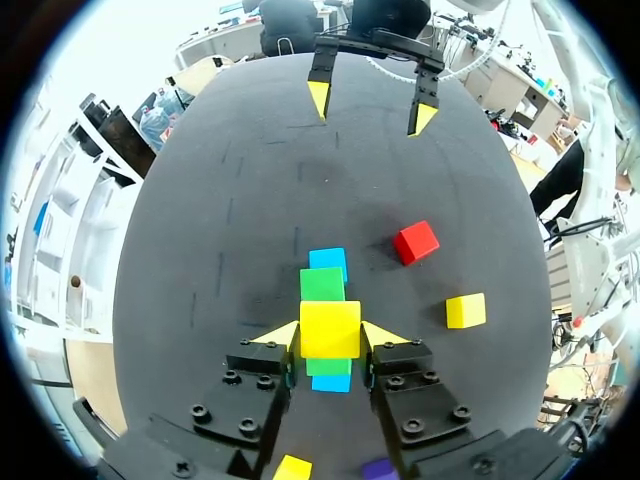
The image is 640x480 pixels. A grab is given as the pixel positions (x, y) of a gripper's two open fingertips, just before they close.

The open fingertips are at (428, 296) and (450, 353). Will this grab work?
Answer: No

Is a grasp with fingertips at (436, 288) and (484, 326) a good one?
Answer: Yes

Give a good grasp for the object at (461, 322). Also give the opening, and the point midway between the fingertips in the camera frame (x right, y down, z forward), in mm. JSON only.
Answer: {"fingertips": [[457, 290], [464, 332]], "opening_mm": 47, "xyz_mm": [136, 69, 179]}

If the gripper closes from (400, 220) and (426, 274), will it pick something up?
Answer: Yes

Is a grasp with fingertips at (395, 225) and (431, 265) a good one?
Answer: Yes

